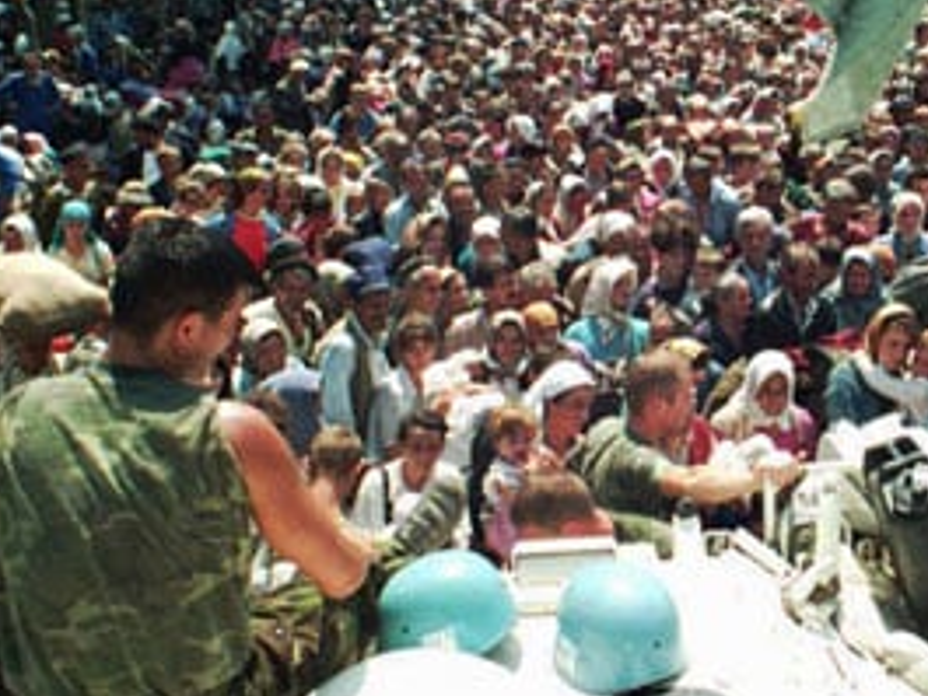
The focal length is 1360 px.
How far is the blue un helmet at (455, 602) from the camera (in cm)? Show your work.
Opposite edges: (377, 602), (515, 602)
True size: about 37.9 cm
Size in the image = 515 - 377 = 138 px
Distance = focal length * true size / size in the image = 1360 * 37.9 / 138 = 373.5 cm
